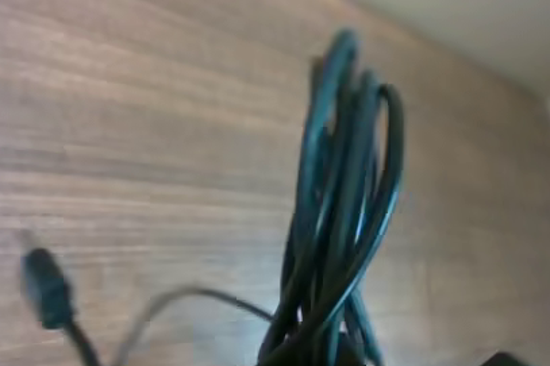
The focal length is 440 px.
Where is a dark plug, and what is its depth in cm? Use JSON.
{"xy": [46, 285], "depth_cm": 23.0}
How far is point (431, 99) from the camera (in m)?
0.54
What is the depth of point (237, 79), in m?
0.35
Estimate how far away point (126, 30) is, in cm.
29.6
